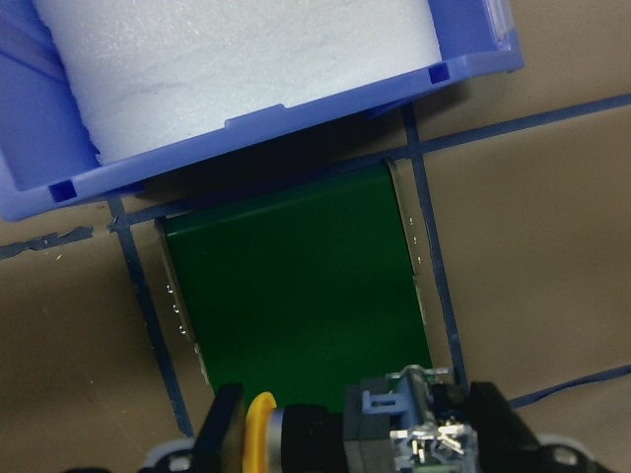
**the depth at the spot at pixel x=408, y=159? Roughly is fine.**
approximately 0.38 m

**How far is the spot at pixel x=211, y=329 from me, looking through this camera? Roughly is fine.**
approximately 0.30 m

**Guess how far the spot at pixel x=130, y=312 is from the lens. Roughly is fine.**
approximately 0.36 m

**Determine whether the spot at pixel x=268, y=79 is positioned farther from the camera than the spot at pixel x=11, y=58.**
yes

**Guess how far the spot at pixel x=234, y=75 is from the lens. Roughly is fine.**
approximately 0.32 m

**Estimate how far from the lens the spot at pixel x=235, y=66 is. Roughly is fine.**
approximately 0.32 m

